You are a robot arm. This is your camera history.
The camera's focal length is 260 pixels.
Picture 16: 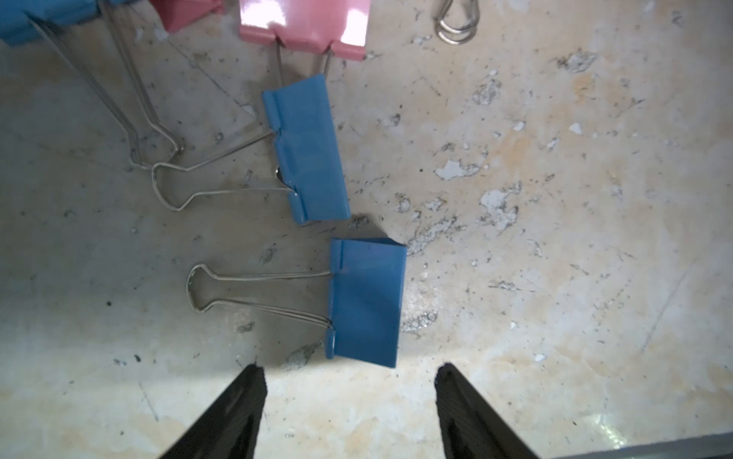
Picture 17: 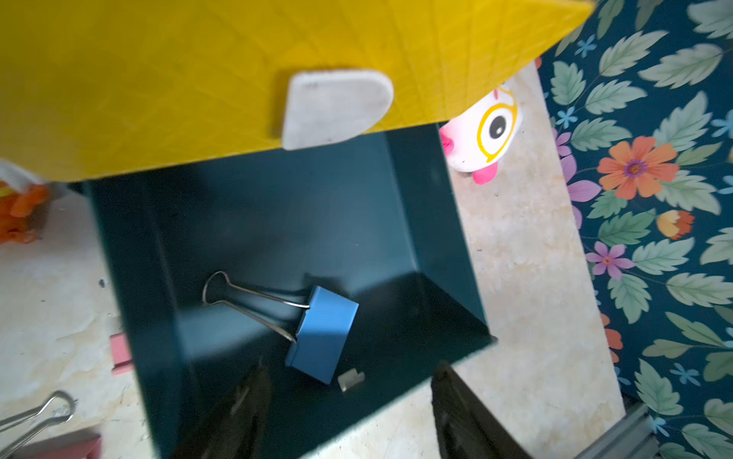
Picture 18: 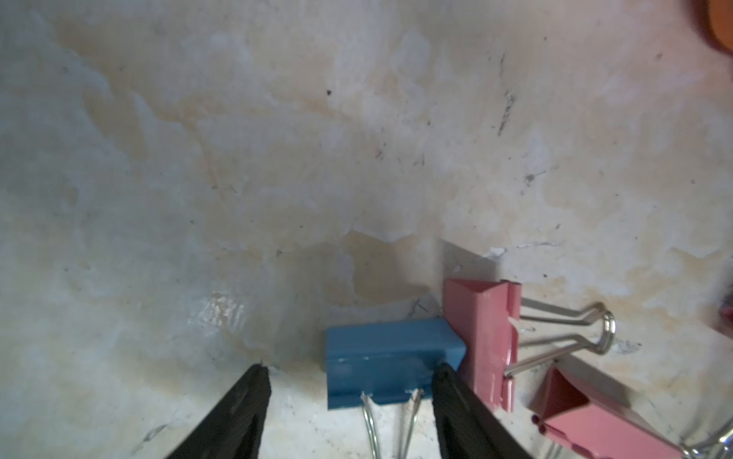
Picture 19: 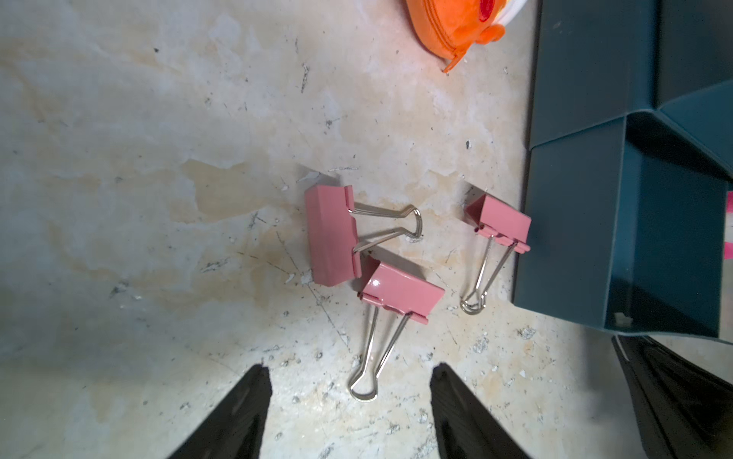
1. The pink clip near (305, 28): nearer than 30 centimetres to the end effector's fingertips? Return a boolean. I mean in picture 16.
true
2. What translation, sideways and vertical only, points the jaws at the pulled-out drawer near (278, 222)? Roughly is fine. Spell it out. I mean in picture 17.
five centimetres left, one centimetre up
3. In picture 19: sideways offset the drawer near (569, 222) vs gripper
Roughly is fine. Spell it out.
fifteen centimetres right
